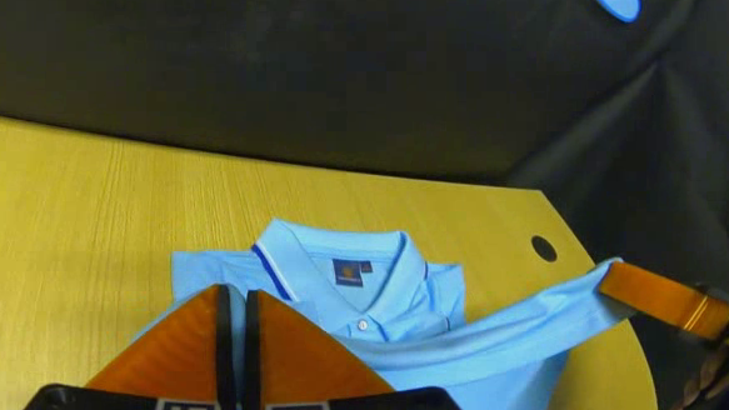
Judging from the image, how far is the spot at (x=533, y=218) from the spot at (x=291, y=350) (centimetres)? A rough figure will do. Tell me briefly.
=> About 52 cm apart.
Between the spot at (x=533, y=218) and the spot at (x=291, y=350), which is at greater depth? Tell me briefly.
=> The spot at (x=533, y=218) is further.
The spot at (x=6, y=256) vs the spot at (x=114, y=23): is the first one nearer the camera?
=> Yep.
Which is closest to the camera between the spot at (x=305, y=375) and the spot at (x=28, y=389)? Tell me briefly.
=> That's the spot at (x=305, y=375).
